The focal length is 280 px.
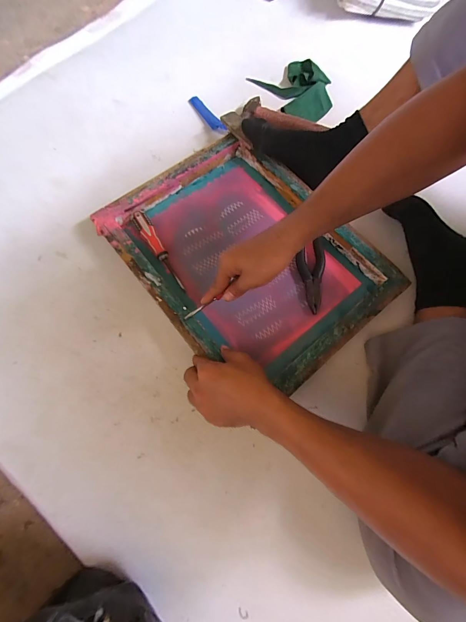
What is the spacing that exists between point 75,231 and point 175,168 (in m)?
0.22

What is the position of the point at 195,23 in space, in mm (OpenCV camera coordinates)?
(-97, -736, 719)

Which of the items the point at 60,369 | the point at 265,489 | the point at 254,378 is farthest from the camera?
the point at 60,369

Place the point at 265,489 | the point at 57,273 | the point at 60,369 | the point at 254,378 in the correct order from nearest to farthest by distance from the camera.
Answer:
the point at 254,378 → the point at 265,489 → the point at 60,369 → the point at 57,273

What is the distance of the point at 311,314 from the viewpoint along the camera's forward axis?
486 mm

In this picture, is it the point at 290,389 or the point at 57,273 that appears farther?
the point at 57,273

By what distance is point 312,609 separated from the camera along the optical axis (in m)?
0.36

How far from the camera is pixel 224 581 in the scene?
36.1cm

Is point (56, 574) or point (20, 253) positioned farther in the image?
point (20, 253)

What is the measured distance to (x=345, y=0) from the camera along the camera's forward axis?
68.4 cm

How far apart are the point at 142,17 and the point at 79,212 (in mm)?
580

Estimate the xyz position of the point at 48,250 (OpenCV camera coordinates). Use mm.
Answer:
(-336, -110, 511)

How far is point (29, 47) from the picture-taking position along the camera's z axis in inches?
28.40

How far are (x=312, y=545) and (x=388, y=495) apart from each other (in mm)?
196

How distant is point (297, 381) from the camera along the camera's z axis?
41.6cm

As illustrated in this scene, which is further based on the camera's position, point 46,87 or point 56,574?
point 46,87

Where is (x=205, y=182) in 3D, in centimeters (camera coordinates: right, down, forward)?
(-5.6, -26.0, 56.9)

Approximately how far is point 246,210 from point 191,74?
1.302 ft

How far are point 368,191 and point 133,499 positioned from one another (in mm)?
501

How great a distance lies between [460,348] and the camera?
1.300 ft

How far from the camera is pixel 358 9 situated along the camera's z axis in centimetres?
69.7

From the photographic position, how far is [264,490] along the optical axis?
0.40 m

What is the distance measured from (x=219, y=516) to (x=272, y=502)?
0.08 meters
